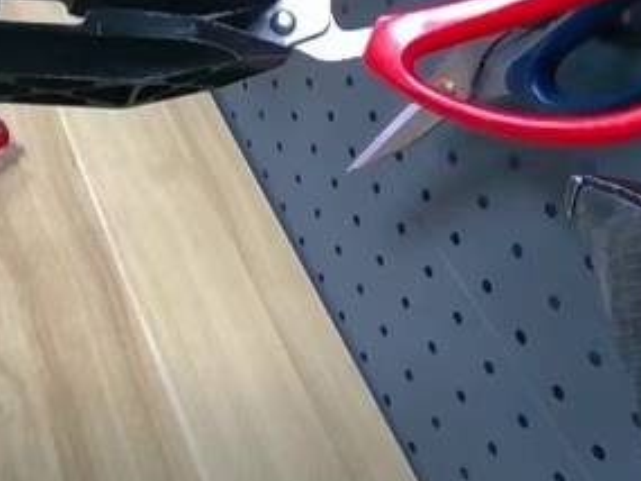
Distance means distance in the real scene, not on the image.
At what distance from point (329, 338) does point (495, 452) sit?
4.11 inches

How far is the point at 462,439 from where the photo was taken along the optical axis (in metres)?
0.403

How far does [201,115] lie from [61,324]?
177mm

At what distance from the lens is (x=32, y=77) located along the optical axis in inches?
7.87

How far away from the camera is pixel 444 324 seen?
400mm

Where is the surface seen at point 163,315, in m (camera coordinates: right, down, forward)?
(-0.077, 0.036, 0.430)

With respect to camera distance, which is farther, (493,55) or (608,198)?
(493,55)

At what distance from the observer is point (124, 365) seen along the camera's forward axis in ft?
1.331

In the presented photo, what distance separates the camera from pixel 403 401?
43.1 cm

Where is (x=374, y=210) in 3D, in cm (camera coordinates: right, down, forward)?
(2.5, -1.5, 43.0)

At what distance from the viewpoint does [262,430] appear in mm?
411

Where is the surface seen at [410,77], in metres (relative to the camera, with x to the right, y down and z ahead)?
(0.022, -0.040, 0.221)

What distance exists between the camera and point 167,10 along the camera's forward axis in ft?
0.743

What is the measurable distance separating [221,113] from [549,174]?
262 mm

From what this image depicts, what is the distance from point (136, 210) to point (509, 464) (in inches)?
8.65

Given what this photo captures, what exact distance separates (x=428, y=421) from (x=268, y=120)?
18.6 cm

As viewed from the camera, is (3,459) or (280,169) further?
(280,169)

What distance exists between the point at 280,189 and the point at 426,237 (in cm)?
12.5

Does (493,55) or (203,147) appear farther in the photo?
(203,147)

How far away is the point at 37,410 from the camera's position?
377mm

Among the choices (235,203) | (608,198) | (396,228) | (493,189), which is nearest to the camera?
(608,198)

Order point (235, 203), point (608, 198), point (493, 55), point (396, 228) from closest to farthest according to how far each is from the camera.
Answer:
1. point (608, 198)
2. point (493, 55)
3. point (396, 228)
4. point (235, 203)

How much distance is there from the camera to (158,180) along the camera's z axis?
48.7 centimetres
